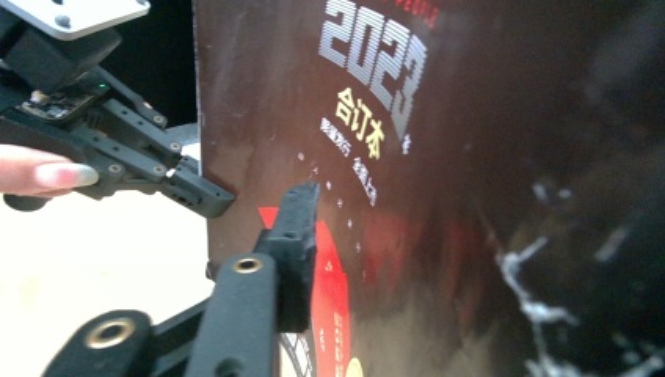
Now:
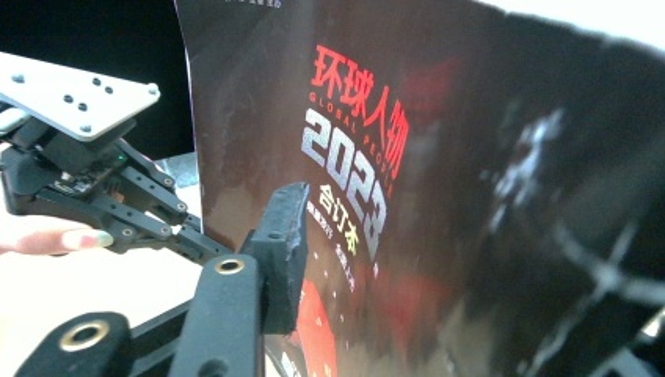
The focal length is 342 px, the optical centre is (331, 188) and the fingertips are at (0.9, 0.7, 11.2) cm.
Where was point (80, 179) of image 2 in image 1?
[55, 104]
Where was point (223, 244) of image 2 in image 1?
[224, 188]
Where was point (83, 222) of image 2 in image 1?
[61, 154]
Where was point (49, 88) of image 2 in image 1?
out of view
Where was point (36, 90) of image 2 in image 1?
out of view
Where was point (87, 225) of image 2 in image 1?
[65, 158]
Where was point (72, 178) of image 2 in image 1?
[45, 100]
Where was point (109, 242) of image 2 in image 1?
[92, 180]
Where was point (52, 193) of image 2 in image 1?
[20, 116]
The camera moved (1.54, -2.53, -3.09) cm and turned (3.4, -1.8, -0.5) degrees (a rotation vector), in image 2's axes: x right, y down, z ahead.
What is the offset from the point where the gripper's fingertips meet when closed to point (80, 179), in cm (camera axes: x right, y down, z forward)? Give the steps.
Match in image 1: (55, 104)
Lens distortion: small
Without the rotation = (55, 104) rotated by (-3.4, 1.8, 0.5) degrees = (76, 125)
Parallax in y = 125 - 179 = -54 px
Pixels from centre = 125 - 188 = -63 px
Depth = (focal length * move down - pixels from centre * move ahead) / parallax = (342 * (-2.53) - (-63) * (-3.09)) / (-54) = (-865.26 - 194.67) / (-54) = -1059.93 / (-54) = 19.6 cm
Right of the camera = (x - centre x) * depth / focal length = (80 - 331) * 19.6 / 342 = -14.4 cm
Down from the camera = (y - centre y) * depth / focal length = (179 - 188) * 19.6 / 342 = -0.5 cm
From the fingertips = (right, down, depth) - fingertips = (-14.4, -0.5, 19.6) - (0.9, 0.7, 11.2) = (-15.3, -1.2, 8.4) cm
Between the fingers? no
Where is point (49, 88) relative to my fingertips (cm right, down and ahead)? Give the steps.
Match in image 1: out of view, so can't triangulate
Depth ≈ 17.3 cm
Right of the camera = (x - centre x) * depth / focal length = (49 - 331) * 17.3 / 342 = -14.3 cm
Down from the camera = (y - centre y) * depth / focal length = (88 - 188) * 17.3 / 342 = -5.1 cm
From the fingertips = (right, down, depth) - fingertips = (-14.3, -5.1, 17.3) - (0.9, 0.7, 11.2) = (-15.2, -5.8, 6.1) cm
Between the fingers? no
